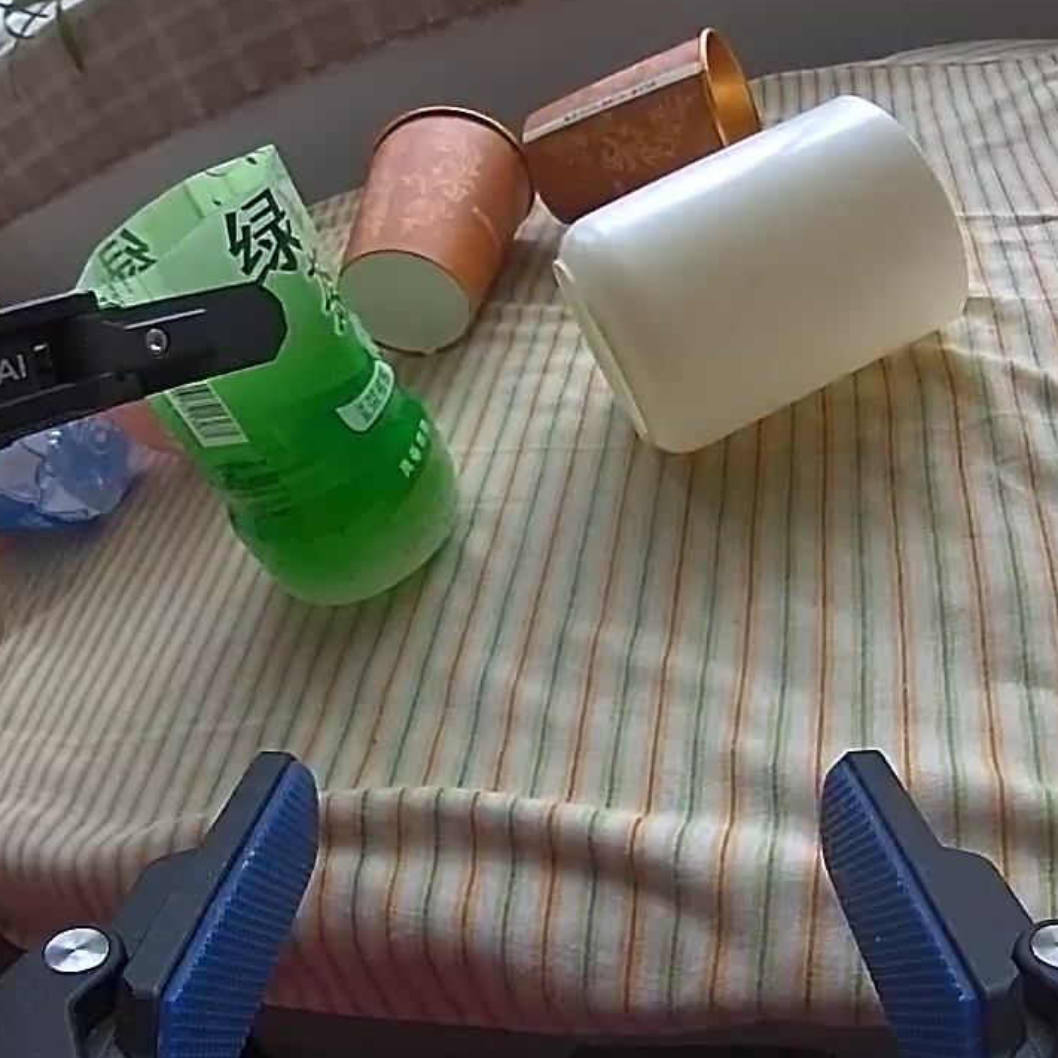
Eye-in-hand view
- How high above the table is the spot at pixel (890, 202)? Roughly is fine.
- Relative to the table, the height of the spot at pixel (890, 202) is 2 in.
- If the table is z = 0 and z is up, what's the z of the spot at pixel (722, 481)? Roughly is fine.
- Measured up from the table, the spot at pixel (722, 481) is at 0 in.
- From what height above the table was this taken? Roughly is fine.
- The camera is 7 in above the table.
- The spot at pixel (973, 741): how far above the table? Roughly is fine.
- Measured up from the table, the spot at pixel (973, 741) is at 0 in.
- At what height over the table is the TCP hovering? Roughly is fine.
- To bring its tips level with the table, the hand must descend 2 in.
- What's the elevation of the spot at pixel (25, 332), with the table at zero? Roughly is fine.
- The spot at pixel (25, 332) is 5 in above the table.
